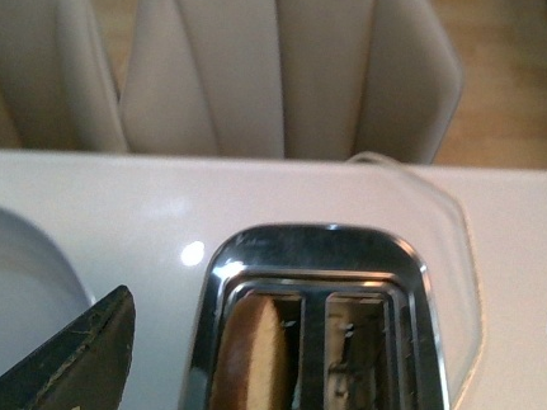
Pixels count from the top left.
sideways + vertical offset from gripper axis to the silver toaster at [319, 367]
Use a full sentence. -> In the gripper frame, pointing the fingers straight at the silver toaster at [319, 367] calls for a shift of 0.1in right and 6.7in down.
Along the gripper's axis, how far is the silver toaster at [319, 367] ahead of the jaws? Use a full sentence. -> Measured along the approach axis, the fingertips are short of the silver toaster at [319, 367] by 5.2in.
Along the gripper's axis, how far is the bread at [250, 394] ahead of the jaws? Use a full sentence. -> Measured along the approach axis, the fingertips are short of the bread at [250, 394] by 3.8in.
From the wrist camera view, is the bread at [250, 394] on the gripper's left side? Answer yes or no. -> Yes.
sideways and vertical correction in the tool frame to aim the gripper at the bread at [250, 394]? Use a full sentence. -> The in-plane displacement from the gripper axis to the bread at [250, 394] amounts to 1.3in left and 5.8in down.
